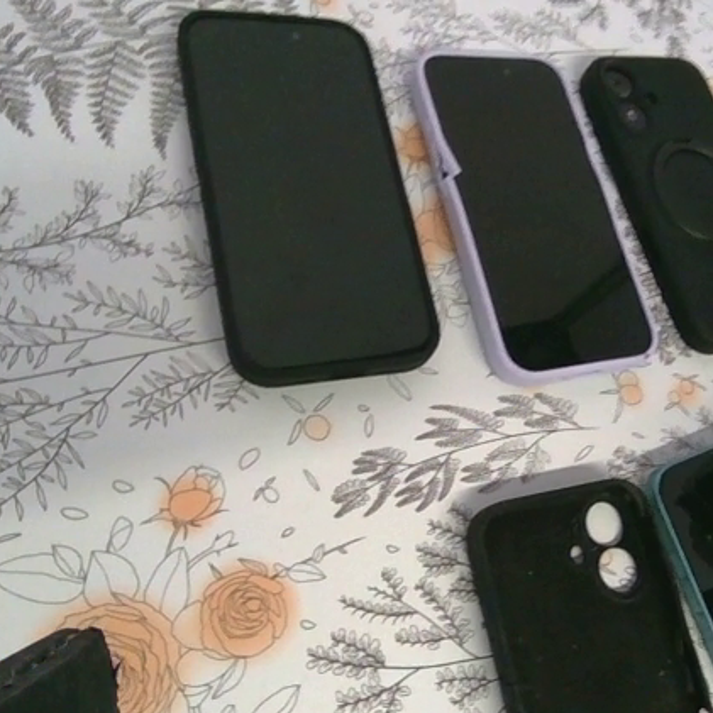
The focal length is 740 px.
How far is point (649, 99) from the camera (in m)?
0.353
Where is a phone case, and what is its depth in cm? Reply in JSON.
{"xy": [603, 685], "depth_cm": 25.8}
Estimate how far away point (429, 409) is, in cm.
27.2
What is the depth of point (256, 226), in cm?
25.7
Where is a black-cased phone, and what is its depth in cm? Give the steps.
Location: (329, 317)
Endpoints: (203, 207), (400, 174)
Span in pixels = √((400 - 203)² + (207 - 174)²) = 200 px
Physical span ≈ 7.6 cm
Distance from the camera = focal length · physical span / span in pixels = 740 · 7.6 / 200 = 28.1 cm
